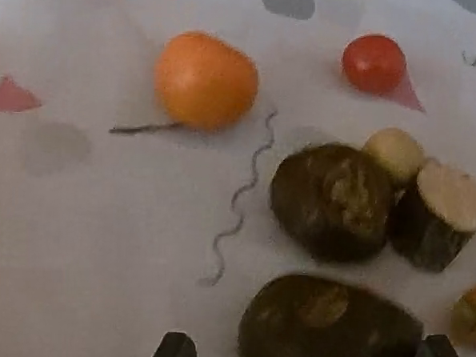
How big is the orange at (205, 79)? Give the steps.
Physical size ≈ 3.4 cm
Edges: (183, 124), (224, 43)
Apparent size = √((224 - 183)² + (124 - 43)²) = 91 px
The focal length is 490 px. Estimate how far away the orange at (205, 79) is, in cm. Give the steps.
Distance from the camera = focal length × physical size / apparent size = 490 × 3.4 / 91 = 18.3 cm
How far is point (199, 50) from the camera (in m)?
0.169
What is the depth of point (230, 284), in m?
0.153
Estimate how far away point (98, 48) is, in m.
0.199
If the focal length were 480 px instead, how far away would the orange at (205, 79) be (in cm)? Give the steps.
Distance from the camera = focal length × physical size / apparent size = 480 × 3.4 / 91 = 17.9 cm
